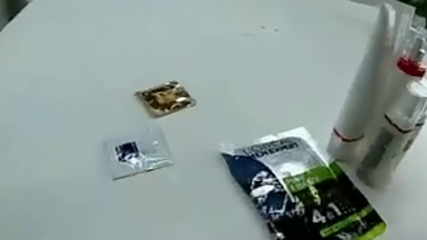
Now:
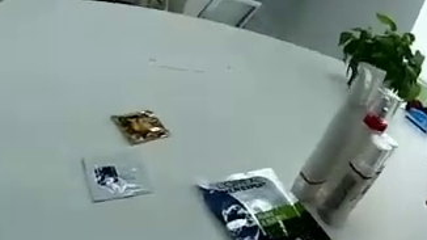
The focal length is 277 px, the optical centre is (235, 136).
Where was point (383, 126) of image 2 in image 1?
[421, 71]
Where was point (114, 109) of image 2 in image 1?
[138, 86]
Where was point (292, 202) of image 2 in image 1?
[327, 163]
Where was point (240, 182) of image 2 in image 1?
[268, 145]
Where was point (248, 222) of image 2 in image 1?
[275, 188]
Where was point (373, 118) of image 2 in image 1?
[409, 62]
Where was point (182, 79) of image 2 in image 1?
[211, 45]
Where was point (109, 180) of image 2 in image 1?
[130, 156]
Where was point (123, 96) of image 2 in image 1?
[148, 70]
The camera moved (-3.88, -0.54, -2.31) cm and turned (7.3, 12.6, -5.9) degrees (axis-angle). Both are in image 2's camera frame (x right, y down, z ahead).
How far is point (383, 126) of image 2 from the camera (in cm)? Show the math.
In image 1: (421, 71)
Lens distortion: too large to triangulate
Depth ≈ 31.0 cm
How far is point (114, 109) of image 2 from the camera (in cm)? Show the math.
In image 1: (138, 86)
Lens distortion: too large to triangulate
Depth ≈ 36.2 cm
